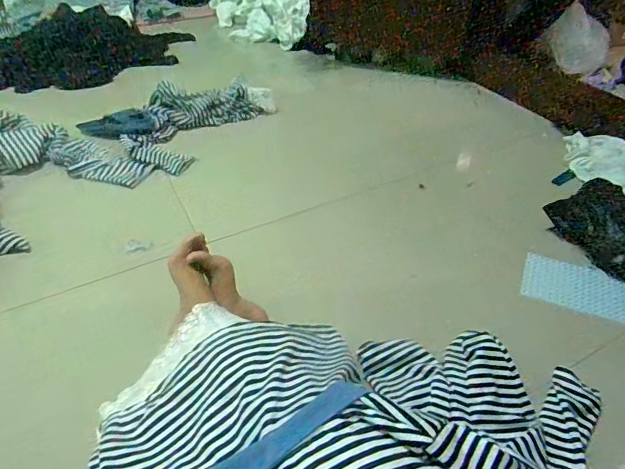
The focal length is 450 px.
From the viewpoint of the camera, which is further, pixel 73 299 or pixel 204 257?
pixel 73 299

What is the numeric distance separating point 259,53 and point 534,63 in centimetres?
111.4

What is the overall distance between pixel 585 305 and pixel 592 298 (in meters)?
0.021

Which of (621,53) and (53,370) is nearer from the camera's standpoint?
(53,370)

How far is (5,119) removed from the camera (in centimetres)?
134.0

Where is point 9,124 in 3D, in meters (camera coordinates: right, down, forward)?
(-0.825, -0.301, 1.317)

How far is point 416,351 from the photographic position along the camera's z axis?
708mm

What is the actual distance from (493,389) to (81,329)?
698 millimetres

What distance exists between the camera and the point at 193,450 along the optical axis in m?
0.550

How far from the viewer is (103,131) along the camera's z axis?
1326 millimetres

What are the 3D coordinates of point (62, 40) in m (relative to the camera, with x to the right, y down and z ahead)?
(-0.951, -0.745, 1.828)

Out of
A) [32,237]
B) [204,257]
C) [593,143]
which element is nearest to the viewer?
[204,257]

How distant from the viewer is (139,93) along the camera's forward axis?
1702 millimetres

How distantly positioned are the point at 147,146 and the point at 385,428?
107.1cm

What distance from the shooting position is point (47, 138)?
1.306 m

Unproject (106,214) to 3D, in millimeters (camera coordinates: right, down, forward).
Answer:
(-466, -45, 1076)

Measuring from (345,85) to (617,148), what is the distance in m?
0.854

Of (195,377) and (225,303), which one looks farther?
(225,303)

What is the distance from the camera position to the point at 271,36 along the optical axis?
1923 mm

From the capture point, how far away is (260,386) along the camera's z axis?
557 millimetres

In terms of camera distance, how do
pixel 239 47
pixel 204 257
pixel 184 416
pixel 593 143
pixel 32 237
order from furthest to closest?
pixel 239 47 → pixel 593 143 → pixel 32 237 → pixel 204 257 → pixel 184 416

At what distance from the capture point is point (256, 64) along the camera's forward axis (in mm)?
1891

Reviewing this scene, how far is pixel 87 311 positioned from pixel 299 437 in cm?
54.9
